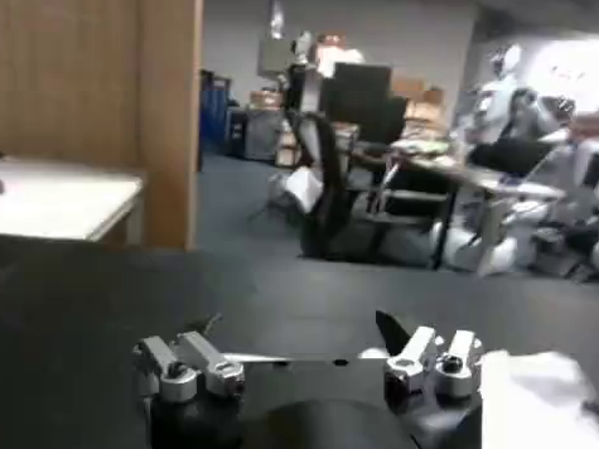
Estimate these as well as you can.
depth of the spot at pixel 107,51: 1.28 m.
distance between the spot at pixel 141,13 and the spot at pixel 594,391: 1.39 m.
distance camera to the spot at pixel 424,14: 6.52 m.
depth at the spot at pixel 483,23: 6.40 m.
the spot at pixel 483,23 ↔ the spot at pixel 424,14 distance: 0.89 m.
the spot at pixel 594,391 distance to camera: 0.41 m.
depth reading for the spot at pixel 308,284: 0.56 m.
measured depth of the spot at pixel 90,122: 1.33 m.
